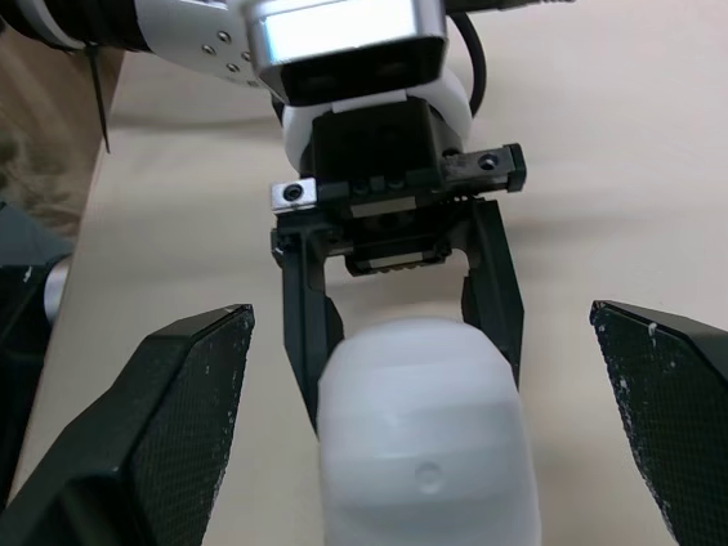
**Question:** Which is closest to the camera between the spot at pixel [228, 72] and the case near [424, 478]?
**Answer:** the case near [424, 478]

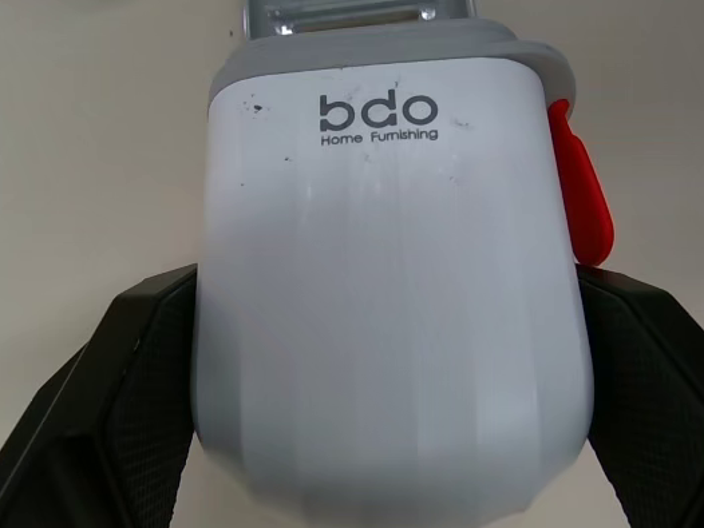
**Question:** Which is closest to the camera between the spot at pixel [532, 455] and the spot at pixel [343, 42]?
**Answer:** the spot at pixel [532, 455]

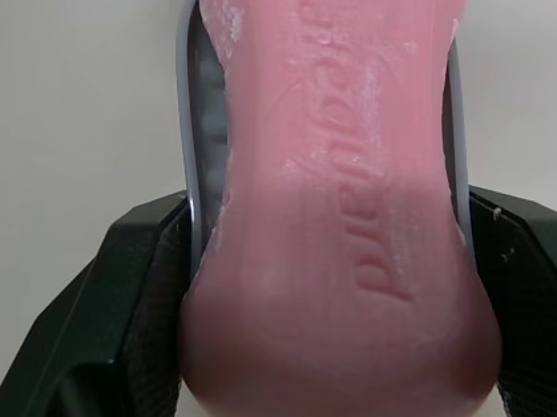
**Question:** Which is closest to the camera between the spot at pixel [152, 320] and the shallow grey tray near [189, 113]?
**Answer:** the spot at pixel [152, 320]

